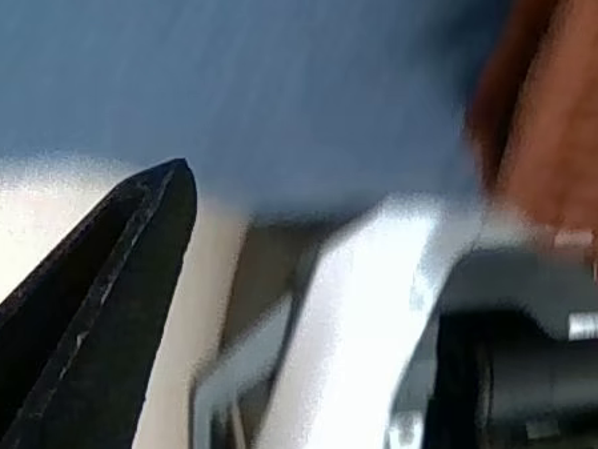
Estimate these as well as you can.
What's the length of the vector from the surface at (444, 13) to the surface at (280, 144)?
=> That's roughly 0.048 meters.
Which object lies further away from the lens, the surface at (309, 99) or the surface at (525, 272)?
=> The surface at (525, 272) lies farther out.
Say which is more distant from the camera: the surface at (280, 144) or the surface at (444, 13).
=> The surface at (280, 144), by depth.
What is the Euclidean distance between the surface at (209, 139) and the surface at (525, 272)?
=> About 0.426 meters.
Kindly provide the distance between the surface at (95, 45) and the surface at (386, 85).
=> Straight line: 0.057 meters.
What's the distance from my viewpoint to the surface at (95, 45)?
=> 0.172 meters, roughly.
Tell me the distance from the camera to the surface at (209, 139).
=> 0.192 meters or so.
